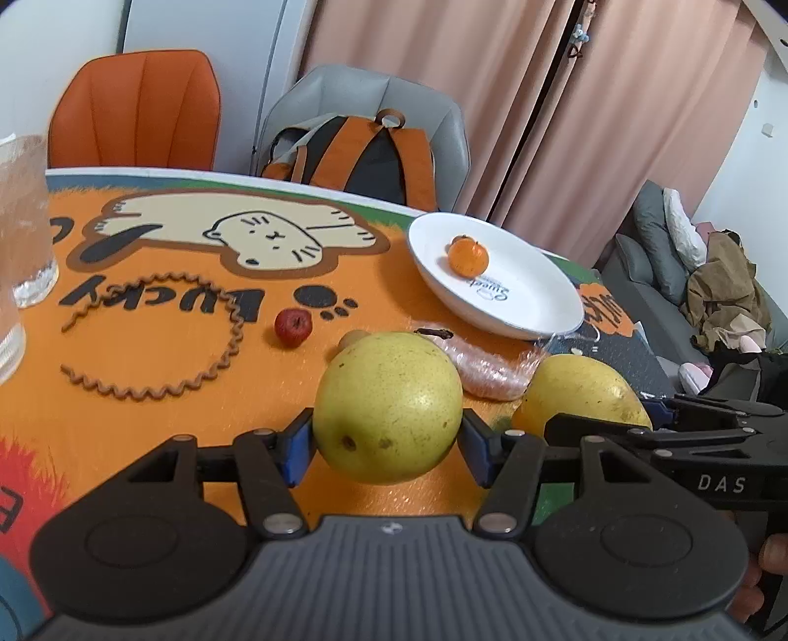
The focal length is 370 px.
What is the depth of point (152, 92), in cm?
64.9
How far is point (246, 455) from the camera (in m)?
0.086
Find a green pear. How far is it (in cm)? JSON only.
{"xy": [387, 417], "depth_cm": 11.6}
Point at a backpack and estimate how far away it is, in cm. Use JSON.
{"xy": [354, 154], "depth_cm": 66.9}
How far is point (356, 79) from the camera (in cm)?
72.6
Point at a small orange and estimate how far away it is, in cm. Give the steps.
Pixel: (469, 259)
Opposite edges: (450, 247), (485, 269)
Size in the image = sqrt((485 - 450)^2 + (269 - 247)^2) = 41 px
True size: about 4.4 cm
Depth = focal length * true size / size in the image = 370 * 4.4 / 41 = 39.7 cm
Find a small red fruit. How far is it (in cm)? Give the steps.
Pixel: (294, 323)
Opposite edges: (293, 308), (293, 347)
Size in the image = 347 - 308 = 39 px
True size: about 2.7 cm
Depth = focal length * true size / size in the image = 370 * 2.7 / 39 = 25.6 cm
